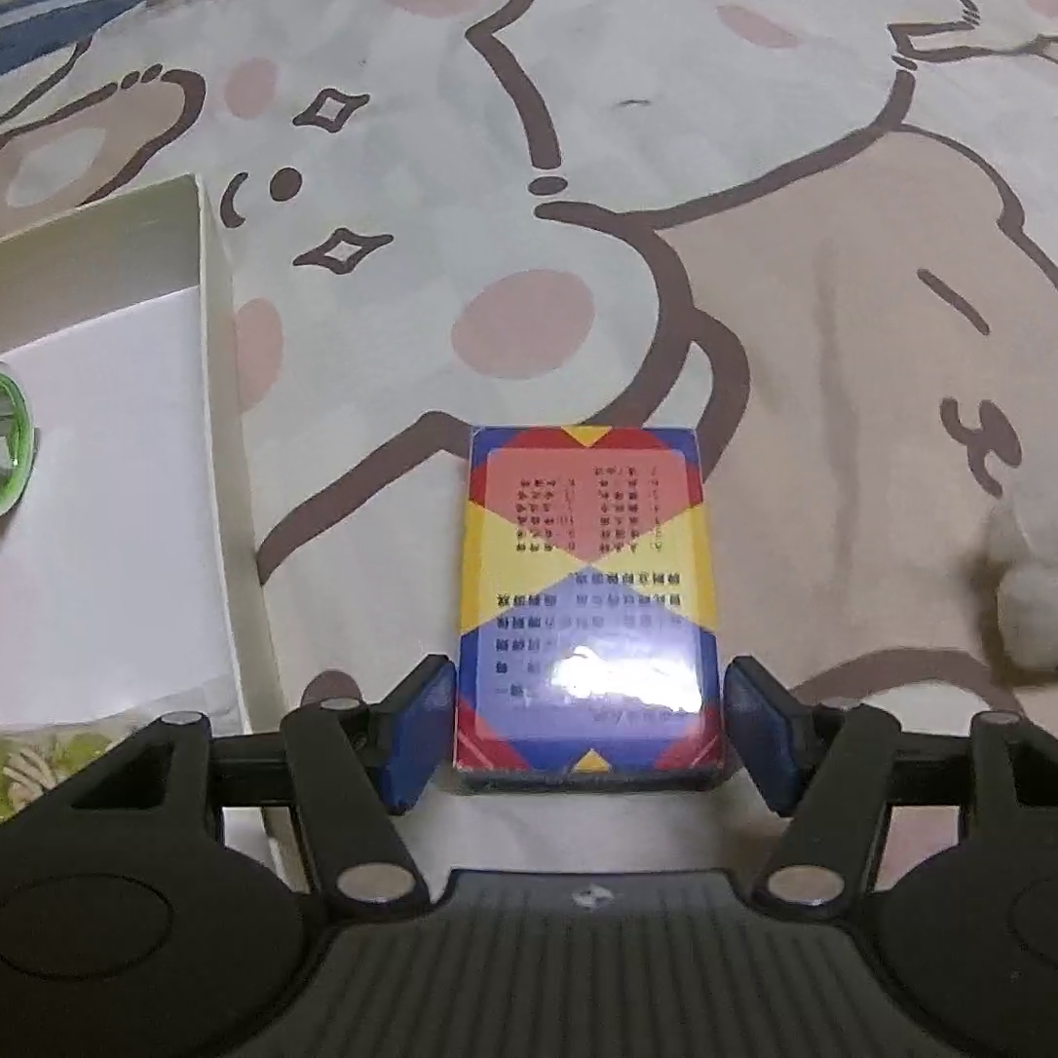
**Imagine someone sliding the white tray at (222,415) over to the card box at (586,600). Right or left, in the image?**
right

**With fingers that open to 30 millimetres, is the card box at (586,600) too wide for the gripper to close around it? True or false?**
true

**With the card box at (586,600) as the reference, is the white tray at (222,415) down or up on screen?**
up

